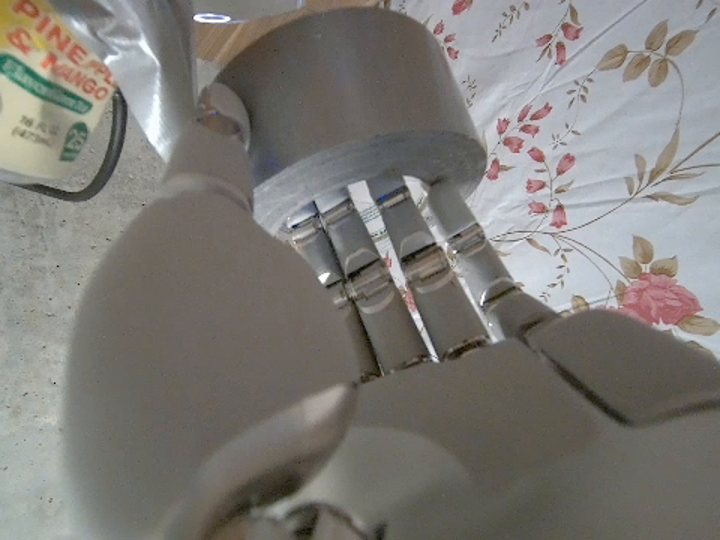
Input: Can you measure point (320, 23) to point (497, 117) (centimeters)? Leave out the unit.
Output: 44.0
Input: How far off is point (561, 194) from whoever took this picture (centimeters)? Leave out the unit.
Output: 41.3
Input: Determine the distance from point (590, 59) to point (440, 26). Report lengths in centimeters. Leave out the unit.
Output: 23.7
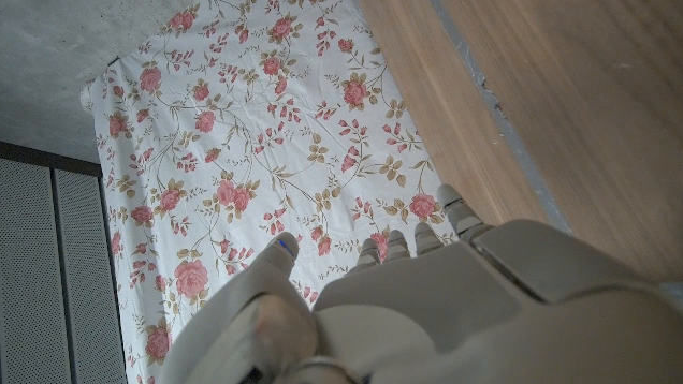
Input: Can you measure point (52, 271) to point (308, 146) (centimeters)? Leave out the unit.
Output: 136.2
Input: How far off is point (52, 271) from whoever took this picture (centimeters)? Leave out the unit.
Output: 102.6
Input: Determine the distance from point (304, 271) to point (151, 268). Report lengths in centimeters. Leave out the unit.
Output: 42.6
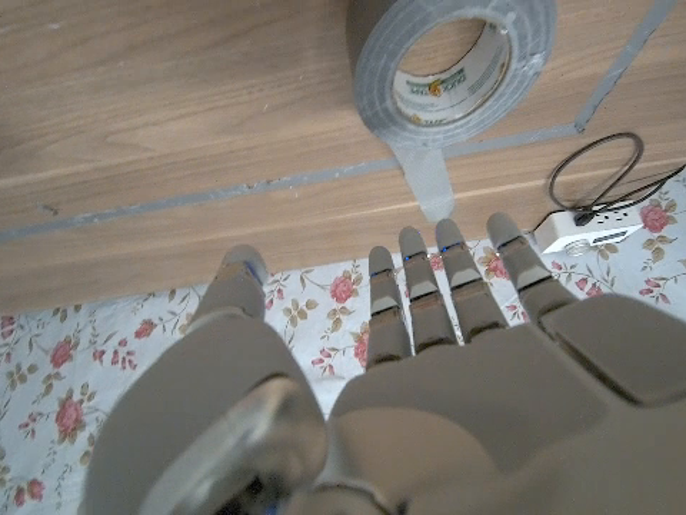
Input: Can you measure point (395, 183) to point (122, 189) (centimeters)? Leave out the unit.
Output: 31.9
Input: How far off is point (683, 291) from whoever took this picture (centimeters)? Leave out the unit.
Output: 56.8
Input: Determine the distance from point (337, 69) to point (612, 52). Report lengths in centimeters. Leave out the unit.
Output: 22.0
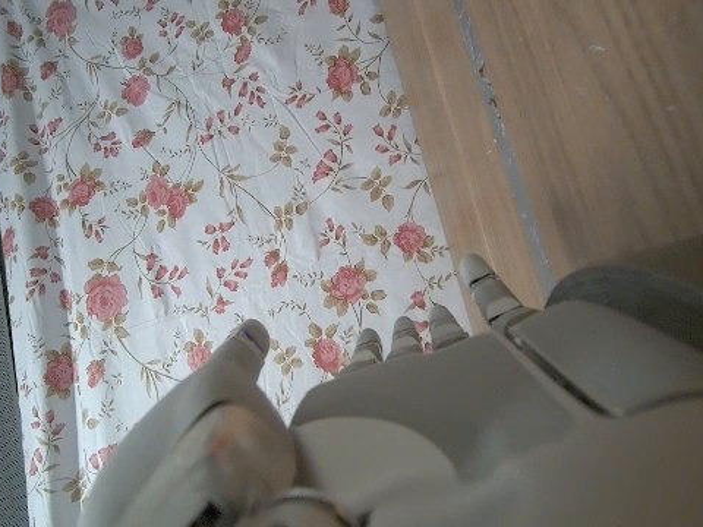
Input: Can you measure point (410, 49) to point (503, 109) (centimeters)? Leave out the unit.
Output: 24.8
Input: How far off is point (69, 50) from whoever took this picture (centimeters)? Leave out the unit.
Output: 65.4
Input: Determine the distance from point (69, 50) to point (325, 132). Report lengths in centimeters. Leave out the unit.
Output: 60.4
